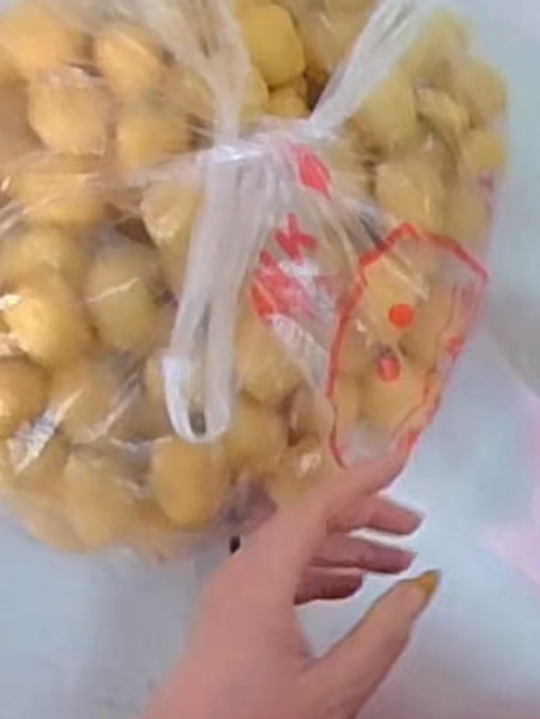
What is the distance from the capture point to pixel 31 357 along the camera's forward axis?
446 mm

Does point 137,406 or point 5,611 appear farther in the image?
point 5,611

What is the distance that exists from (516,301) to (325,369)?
129 mm

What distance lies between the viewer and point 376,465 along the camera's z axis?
37.9 cm

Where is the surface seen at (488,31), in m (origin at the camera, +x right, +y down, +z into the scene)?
(0.118, -0.176, 0.537)

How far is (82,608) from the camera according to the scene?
1.593 ft

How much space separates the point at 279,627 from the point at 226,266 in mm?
159

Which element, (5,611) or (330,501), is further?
(5,611)

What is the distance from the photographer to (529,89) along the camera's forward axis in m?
0.53

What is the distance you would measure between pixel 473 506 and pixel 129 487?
0.18m

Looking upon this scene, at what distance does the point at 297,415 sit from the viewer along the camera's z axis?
46.4 cm

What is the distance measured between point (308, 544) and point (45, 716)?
0.20 m

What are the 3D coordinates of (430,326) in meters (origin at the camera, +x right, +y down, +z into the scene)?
(0.076, -0.015, 0.459)

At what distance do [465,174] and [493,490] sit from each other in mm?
159

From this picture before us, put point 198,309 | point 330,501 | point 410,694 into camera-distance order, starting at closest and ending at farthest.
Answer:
point 330,501 < point 198,309 < point 410,694

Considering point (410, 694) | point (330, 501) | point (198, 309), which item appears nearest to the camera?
point (330, 501)

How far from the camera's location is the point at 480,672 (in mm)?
467

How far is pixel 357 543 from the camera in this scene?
0.42m

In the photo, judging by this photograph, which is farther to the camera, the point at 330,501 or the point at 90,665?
the point at 90,665

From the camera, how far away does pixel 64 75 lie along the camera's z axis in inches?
18.46

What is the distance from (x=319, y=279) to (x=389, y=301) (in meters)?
0.04

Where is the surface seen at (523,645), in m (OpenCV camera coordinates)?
(0.127, 0.144, 0.470)

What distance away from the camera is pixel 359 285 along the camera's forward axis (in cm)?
43.5
